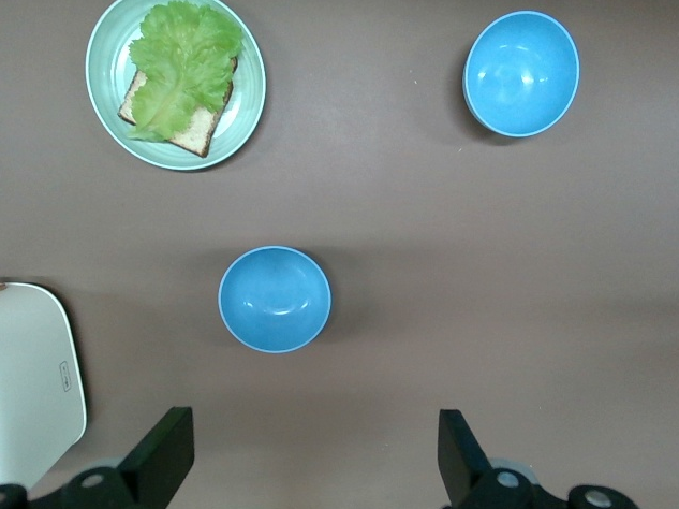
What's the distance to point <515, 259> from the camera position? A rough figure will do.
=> ~22 inches.
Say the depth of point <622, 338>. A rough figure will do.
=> ~23 inches.
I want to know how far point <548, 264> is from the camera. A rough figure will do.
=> ~22 inches.
